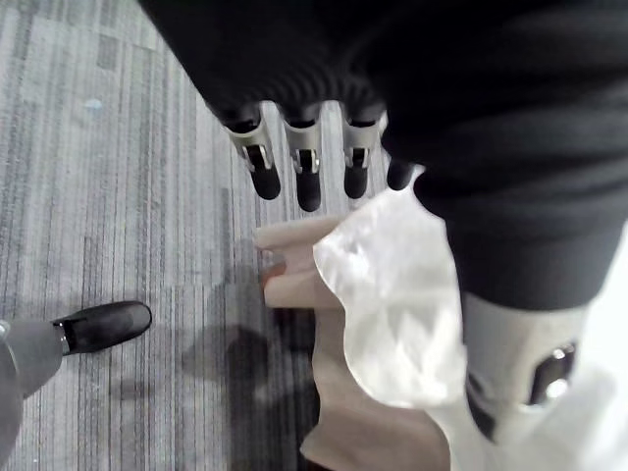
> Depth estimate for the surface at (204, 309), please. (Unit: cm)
~58.9 centimeters
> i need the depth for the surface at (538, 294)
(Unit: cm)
~6.6 centimeters
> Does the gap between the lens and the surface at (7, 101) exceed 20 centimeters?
yes
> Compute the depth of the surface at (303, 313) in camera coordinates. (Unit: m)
~0.689 meters
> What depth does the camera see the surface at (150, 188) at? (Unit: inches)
~22.6 inches
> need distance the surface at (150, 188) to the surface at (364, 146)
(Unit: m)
~0.554 meters
